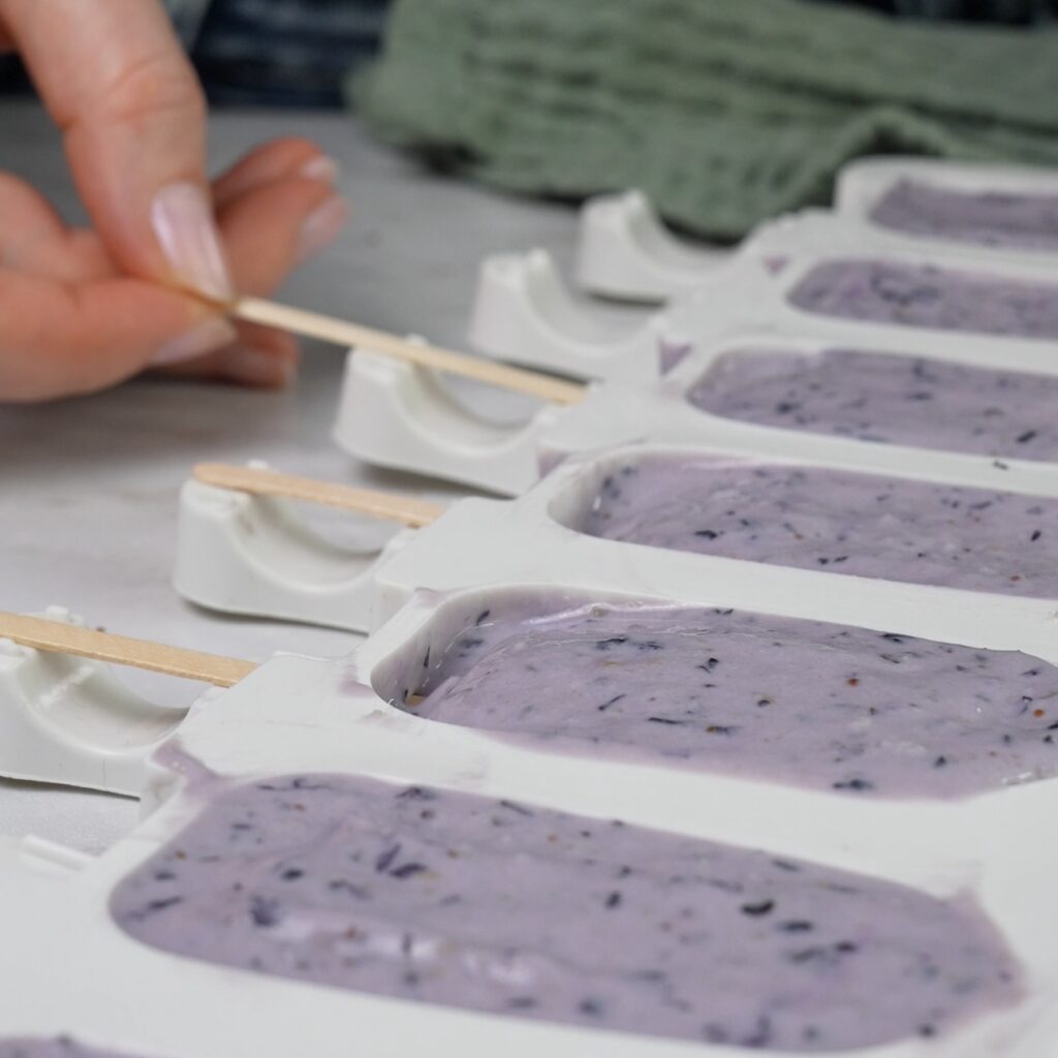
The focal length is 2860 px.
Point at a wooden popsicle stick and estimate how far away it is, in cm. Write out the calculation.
Pixel: (404, 348)
Edge pixels: (226, 307), (582, 396)
Apparent size = sqrt((582 - 226)^2 + (396 - 307)^2) = 367 px
Actual size ≈ 6.5 cm
Depth = focal length * actual size / apparent size = 2860 * 6.5 / 367 = 50.7 cm
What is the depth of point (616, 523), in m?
0.425
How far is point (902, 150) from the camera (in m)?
0.654
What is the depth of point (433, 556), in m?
0.392
